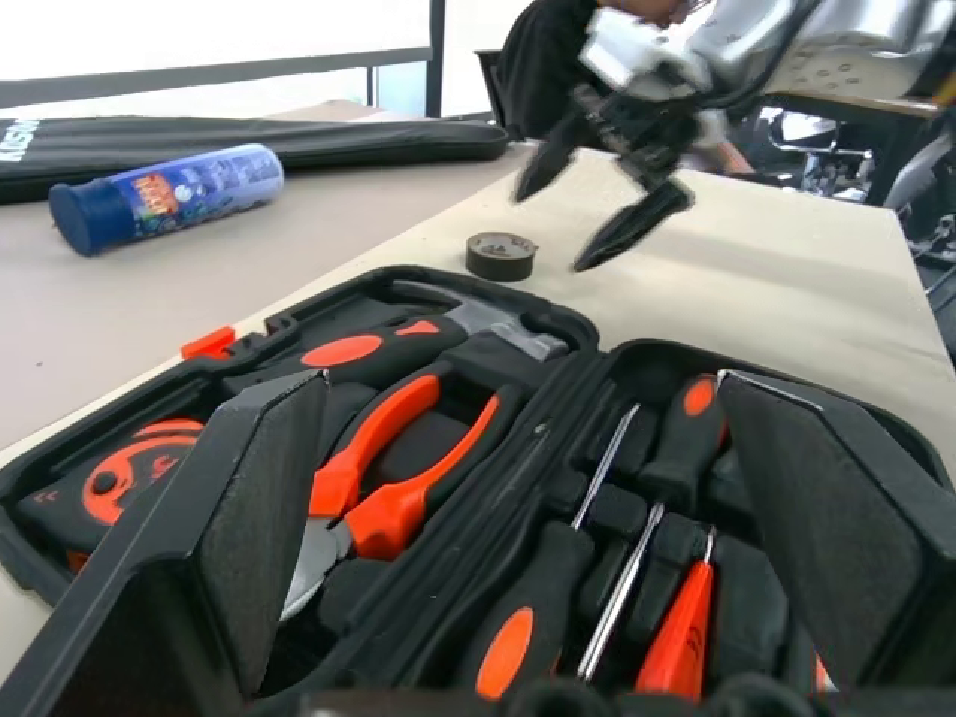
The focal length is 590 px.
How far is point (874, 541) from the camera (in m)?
0.064
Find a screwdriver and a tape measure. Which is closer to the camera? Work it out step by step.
Screwdriver: pixel (516, 649), depth ≈ 15.8 cm
Tape measure: pixel (499, 254), depth ≈ 42.3 cm
Depths: 15.8 < 42.3
Answer: screwdriver
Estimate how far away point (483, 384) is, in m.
0.264
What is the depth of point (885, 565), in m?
0.063
